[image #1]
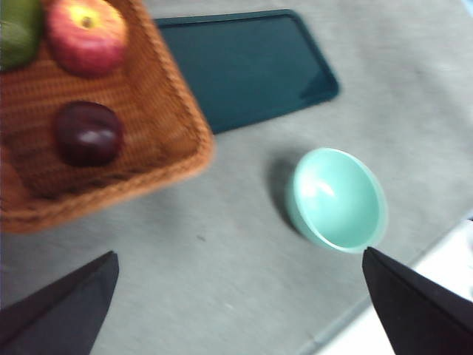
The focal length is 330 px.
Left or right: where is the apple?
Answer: left
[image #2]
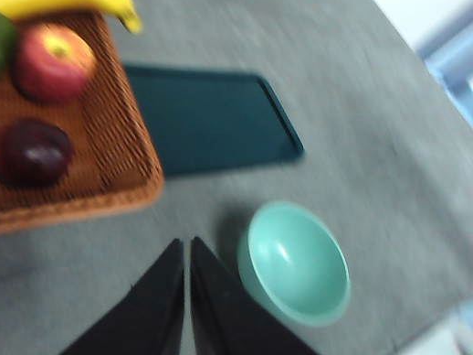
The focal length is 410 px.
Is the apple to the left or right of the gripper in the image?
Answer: left
